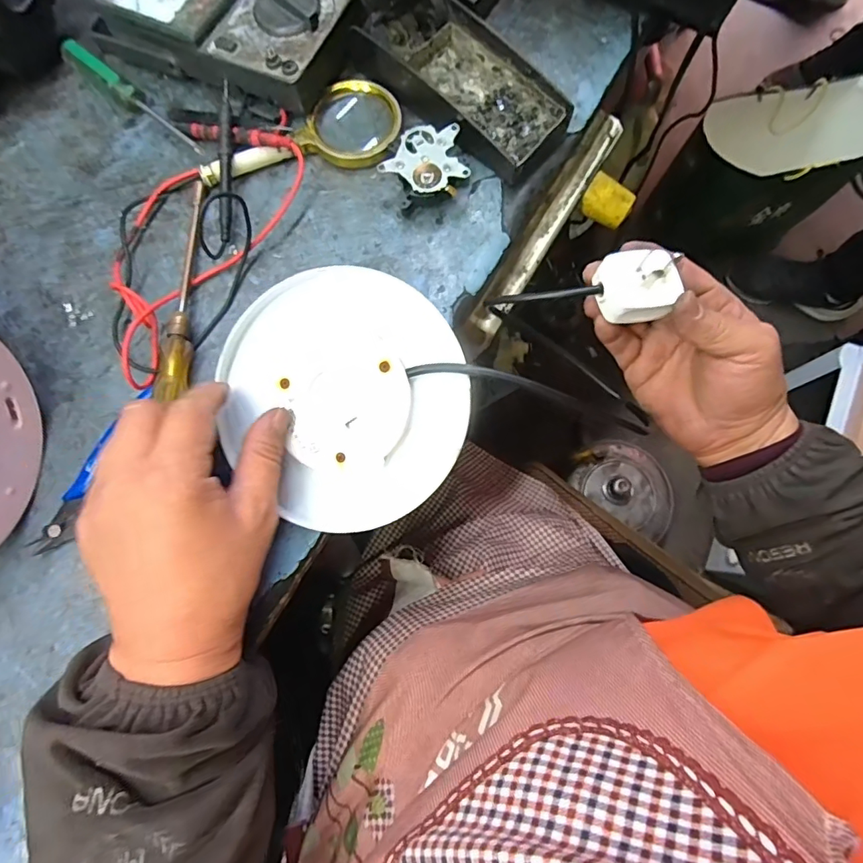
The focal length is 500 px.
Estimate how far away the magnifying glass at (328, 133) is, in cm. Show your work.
Edge pixels: (200, 166), (393, 143)
Real span across the view ≈ 14.5 cm
Apparent span = √((393 − 200)² + (166 − 143)²) = 194 px
Depth = focal length × real span ÷ apparent span = 500 × 14.5 ÷ 194 = 37.4 cm
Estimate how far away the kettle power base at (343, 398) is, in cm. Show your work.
Edge pixels: (343, 265), (343, 533)
Real span across the view ≈ 16.9 cm
Apparent span = 533 − 265 = 268 px
Depth = focal length × real span ÷ apparent span = 500 × 16.9 ÷ 268 = 31.5 cm
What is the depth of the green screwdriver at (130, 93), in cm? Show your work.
Edge pixels: (61, 43), (201, 155)
Real span across the view ≈ 13.5 cm
Apparent span = √((201 − 61)² + (155 − 43)²) = 179 px
Depth = focal length × real span ÷ apparent span = 500 × 13.5 ÷ 179 = 37.7 cm
